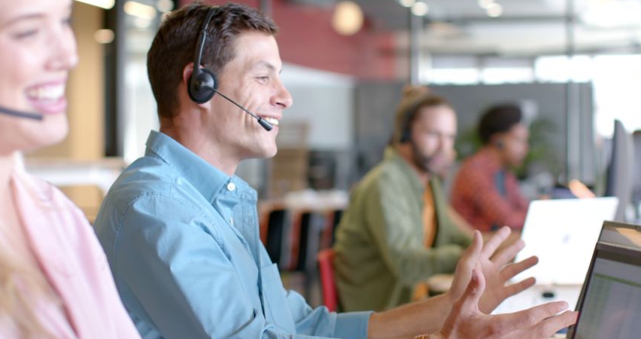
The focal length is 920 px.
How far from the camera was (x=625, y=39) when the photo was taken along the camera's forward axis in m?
8.85

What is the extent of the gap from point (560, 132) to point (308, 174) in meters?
2.77

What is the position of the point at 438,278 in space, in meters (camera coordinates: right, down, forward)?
(0.46, 0.42, 3.56)

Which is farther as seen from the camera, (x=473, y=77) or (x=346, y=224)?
(x=473, y=77)

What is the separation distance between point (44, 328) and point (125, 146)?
264 inches

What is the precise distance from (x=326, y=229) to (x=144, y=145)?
20.3 feet

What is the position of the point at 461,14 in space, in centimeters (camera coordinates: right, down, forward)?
(134, -147, 873)

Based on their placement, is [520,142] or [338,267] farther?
[520,142]

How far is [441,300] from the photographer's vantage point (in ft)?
6.76

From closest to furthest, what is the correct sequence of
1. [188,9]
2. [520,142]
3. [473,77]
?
[188,9]
[520,142]
[473,77]

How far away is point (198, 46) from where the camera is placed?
194 cm

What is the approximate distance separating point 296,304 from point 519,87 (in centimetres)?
624

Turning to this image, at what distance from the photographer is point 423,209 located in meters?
3.99

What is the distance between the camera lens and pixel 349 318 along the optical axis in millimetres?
2158

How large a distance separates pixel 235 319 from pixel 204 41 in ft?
2.12

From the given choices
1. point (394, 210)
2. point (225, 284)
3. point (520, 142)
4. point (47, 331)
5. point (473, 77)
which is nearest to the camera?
point (47, 331)

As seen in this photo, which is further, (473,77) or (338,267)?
(473,77)

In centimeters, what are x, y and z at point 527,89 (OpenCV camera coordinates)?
(181, -70, 803)

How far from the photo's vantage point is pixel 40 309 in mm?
1036

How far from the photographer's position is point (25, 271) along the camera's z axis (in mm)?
1030

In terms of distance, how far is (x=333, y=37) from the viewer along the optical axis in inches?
388

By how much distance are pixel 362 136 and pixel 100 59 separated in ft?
8.64

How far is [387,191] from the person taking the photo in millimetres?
3698
